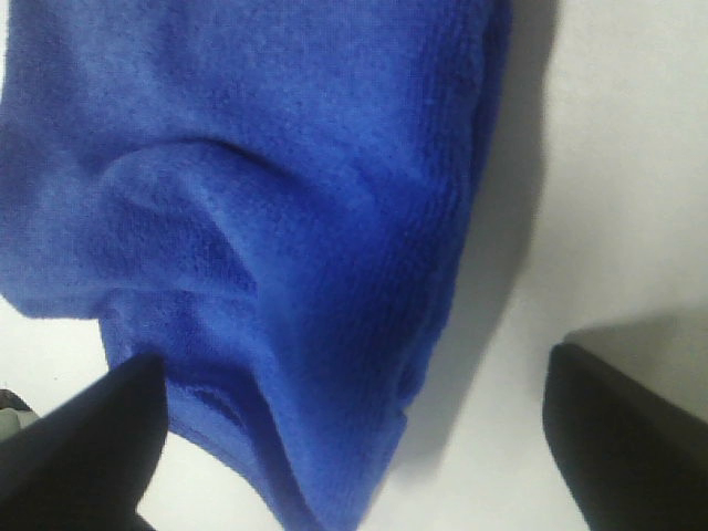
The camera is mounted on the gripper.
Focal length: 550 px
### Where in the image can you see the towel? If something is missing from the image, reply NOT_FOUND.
[278, 221]

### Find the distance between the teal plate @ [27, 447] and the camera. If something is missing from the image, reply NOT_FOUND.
NOT_FOUND

